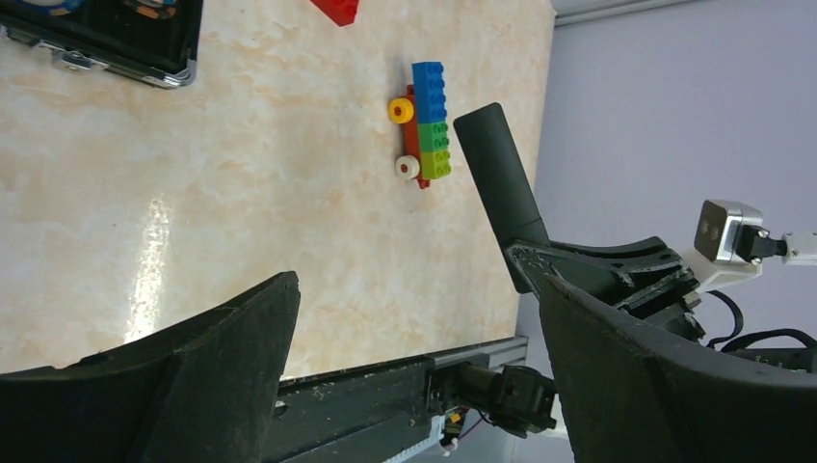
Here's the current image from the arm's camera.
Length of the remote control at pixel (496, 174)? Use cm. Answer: ~10.4 centimeters
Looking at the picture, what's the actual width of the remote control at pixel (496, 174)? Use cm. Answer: ~3.8 centimeters
